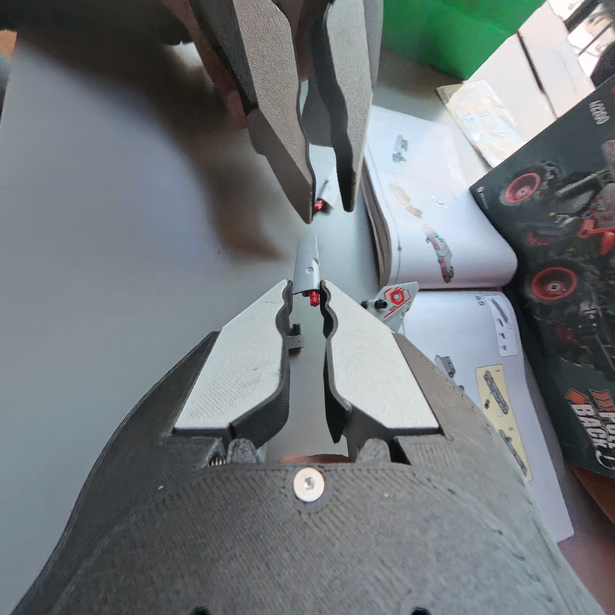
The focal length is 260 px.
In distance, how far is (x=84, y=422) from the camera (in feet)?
0.41

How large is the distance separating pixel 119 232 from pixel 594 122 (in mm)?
320

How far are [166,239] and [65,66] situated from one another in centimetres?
13.8

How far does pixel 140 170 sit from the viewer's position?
0.552ft

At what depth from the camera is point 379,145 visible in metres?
0.24

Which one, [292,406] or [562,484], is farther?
[562,484]

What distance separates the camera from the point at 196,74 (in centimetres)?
20.2

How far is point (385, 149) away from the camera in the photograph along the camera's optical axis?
23.8cm

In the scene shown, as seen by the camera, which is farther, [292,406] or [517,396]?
[517,396]

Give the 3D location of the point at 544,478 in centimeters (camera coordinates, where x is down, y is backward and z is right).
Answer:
(13.2, -19.9, 18.3)

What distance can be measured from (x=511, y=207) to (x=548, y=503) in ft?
0.79

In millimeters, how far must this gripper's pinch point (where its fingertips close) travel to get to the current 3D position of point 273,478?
113

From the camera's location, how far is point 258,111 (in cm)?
12.4

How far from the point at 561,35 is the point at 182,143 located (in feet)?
2.42

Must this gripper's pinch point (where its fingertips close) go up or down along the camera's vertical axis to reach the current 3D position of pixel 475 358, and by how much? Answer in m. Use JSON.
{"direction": "down", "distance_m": 0.055}

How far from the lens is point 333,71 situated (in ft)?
0.44

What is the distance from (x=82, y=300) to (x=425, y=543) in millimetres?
176

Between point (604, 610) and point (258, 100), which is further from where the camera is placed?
point (604, 610)

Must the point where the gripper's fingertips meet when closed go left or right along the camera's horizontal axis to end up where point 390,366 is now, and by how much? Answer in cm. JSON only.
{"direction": "right", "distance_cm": 2.7}

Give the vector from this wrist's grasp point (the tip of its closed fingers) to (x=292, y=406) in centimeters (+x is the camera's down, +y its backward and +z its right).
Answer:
(7.5, -0.5, -0.9)

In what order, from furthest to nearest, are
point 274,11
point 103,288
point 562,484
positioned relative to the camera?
point 562,484 > point 103,288 > point 274,11

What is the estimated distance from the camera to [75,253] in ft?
0.47

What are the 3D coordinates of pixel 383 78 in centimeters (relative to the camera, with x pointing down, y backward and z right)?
(-24.5, -27.5, 8.1)

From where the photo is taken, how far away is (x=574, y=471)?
8.22 inches

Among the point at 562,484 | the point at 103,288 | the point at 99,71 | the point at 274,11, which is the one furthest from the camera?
the point at 562,484

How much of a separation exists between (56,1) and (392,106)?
27.6 cm

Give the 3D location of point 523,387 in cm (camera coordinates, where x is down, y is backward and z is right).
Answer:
(6.7, -21.8, 18.2)
